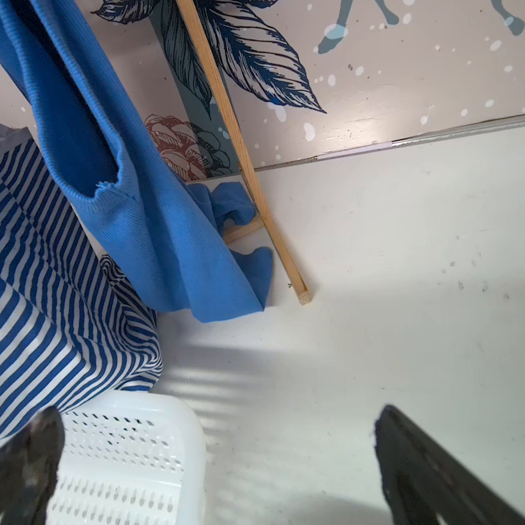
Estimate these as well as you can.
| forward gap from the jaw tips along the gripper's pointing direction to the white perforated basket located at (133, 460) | 11 centimetres |
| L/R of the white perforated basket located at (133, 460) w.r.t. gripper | Left |
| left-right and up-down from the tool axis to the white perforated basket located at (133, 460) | Left by 8 centimetres and down by 20 centimetres |
